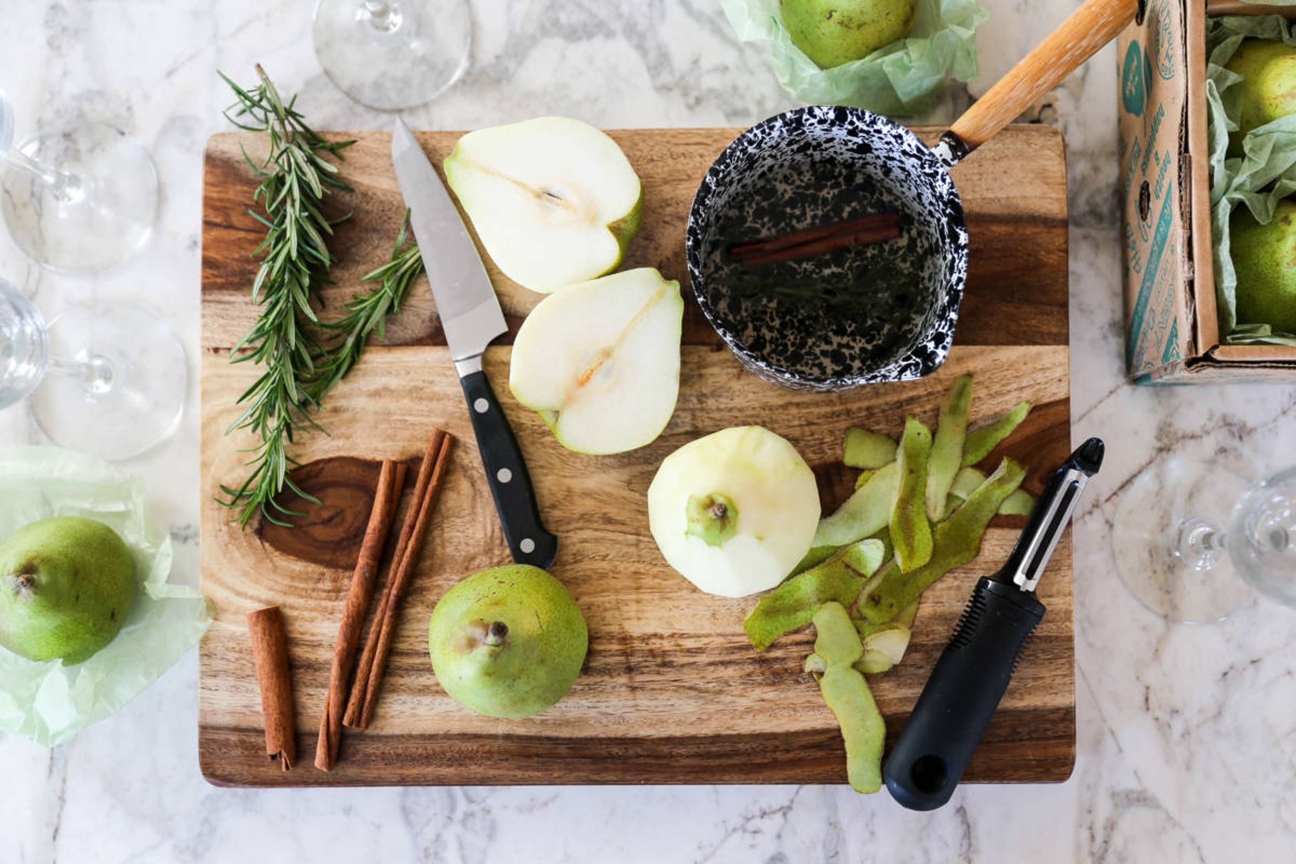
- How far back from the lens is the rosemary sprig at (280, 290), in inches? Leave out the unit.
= 24.3
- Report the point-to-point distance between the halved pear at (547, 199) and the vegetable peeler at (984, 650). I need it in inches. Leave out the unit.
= 10.8
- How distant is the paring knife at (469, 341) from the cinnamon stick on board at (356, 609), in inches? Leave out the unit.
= 5.3
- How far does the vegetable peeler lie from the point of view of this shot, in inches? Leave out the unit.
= 23.5
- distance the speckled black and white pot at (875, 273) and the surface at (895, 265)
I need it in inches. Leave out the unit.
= 0.4
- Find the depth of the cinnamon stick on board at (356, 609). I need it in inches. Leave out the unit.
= 24.5
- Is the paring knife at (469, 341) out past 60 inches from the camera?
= Nope.
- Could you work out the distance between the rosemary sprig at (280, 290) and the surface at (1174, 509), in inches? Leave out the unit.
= 17.6
